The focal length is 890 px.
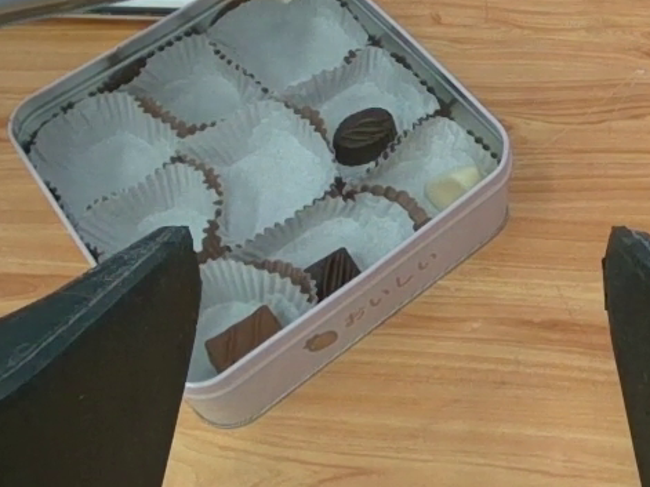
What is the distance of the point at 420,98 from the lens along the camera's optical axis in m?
0.449

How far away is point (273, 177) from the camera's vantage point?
44.5 centimetres

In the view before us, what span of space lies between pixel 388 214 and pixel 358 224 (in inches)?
0.60

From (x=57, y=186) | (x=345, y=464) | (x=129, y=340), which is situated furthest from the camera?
(x=57, y=186)

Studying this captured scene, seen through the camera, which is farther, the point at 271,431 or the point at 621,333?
the point at 271,431

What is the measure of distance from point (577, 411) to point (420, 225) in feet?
0.359

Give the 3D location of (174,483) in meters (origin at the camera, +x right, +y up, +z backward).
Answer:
(-0.064, -0.103, -0.407)

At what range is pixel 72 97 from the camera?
0.456m

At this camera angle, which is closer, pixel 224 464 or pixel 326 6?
pixel 224 464

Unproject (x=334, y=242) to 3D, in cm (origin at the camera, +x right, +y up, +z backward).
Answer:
(0.5, 0.1, -42.6)

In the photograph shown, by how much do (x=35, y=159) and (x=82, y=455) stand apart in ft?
1.230

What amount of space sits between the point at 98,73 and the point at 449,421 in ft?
0.793

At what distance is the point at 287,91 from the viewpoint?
46.2 centimetres

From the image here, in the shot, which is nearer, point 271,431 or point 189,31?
point 271,431

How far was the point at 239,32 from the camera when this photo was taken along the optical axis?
1.574ft

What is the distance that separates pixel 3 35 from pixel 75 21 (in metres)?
0.044

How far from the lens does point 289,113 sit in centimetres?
44.7

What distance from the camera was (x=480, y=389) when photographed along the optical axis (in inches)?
15.94

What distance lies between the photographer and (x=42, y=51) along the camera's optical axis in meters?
0.534

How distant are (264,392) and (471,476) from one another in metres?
0.096

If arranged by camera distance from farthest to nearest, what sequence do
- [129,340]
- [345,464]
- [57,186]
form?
[57,186], [345,464], [129,340]

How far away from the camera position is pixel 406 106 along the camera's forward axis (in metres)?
0.452

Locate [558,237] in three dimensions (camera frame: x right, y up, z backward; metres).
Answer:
(0.115, 0.003, -0.432)
